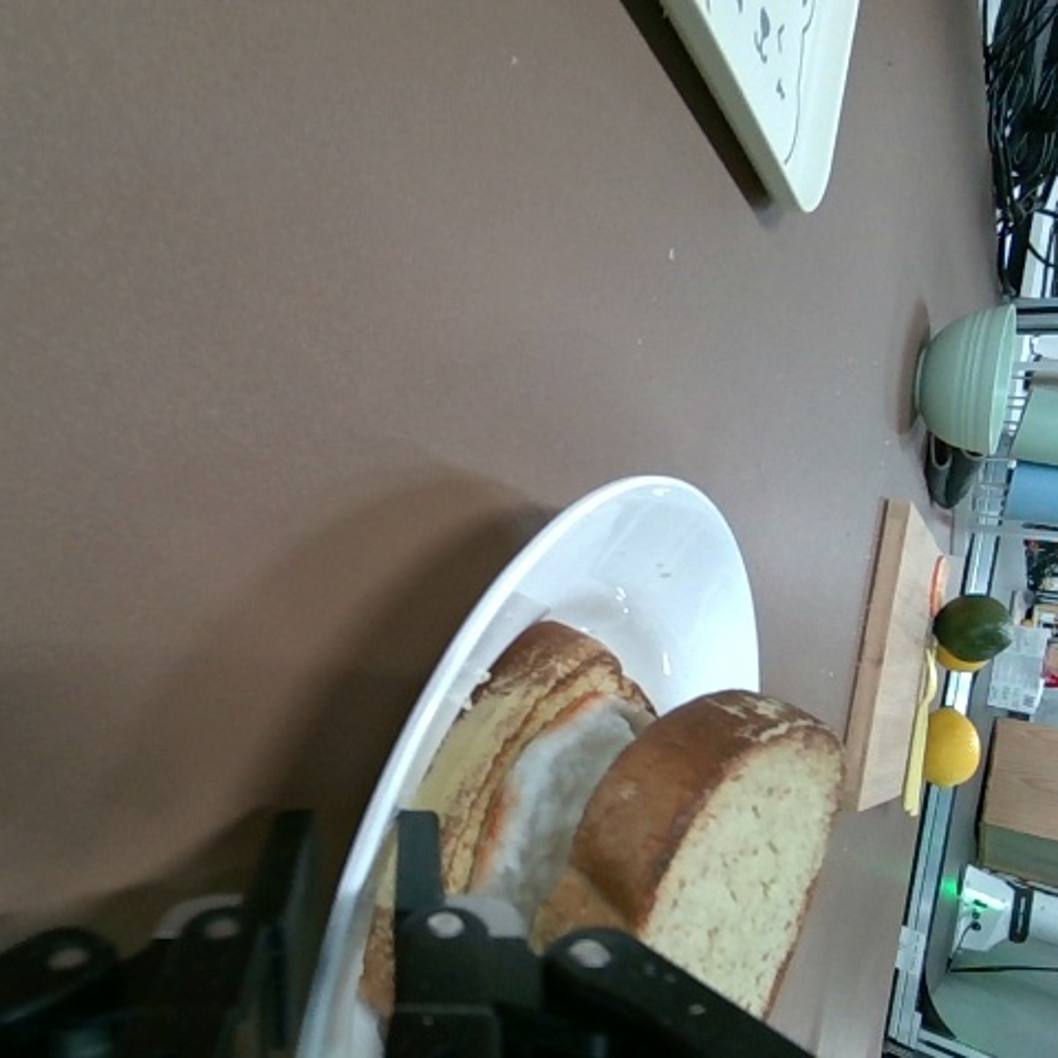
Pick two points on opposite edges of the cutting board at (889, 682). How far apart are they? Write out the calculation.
Actual size ≈ 23.5 cm
Endpoints: (869, 805), (918, 512)
Size in pixels = √((918 - 869)² + (805 - 512)²) = 297 px
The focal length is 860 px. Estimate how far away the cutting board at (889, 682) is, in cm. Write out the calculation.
Depth = focal length × actual size / size in pixels = 860 × 23.5 / 297 = 68.0 cm
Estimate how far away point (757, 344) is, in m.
0.359
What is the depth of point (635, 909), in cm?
15.8
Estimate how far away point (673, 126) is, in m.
0.268
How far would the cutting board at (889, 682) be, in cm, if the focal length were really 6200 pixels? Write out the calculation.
Depth = focal length × actual size / size in pixels = 6200 × 23.5 / 297 = 490.6 cm
